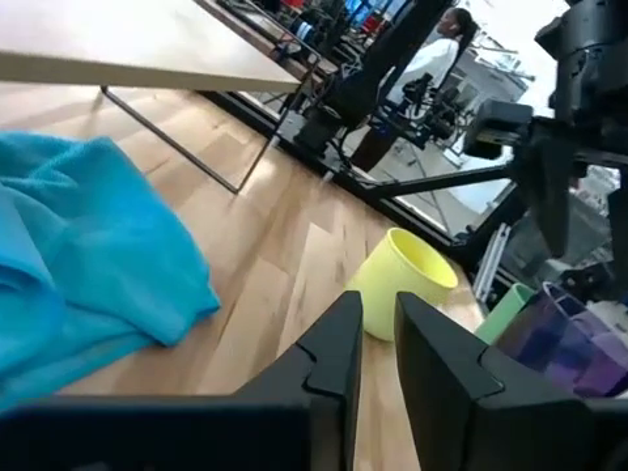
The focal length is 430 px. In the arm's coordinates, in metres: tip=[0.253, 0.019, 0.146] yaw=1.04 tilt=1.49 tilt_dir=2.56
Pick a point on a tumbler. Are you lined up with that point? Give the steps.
Tumbler: at (572, 347)
Spot straight below the gripper: below the picture
Offset right in the picture: about 0.190 m
Offset up in the picture: about 0.137 m
Picture right, in the arm's axes = (cos(yaw), sin(yaw)) = (cos(1.04), sin(1.04)) = (0.506, 0.862)
Picture up, in the arm's axes = (-sin(yaw), cos(yaw)) = (-0.862, 0.506)
Move = offset right * picture right + offset up * picture up = 0.190 * (0.506, 0.862) + 0.137 * (-0.862, 0.506) = (-0.022, 0.233) m
Goal = tip + move = (0.253, 0.019) + (-0.022, 0.233) = (0.231, 0.252) m
Distance to move = sqrt((-0.022)^2 + 0.233^2) = 0.234 m
Lined up (within 0.02 m)? 0.234 >= 0.02, so no
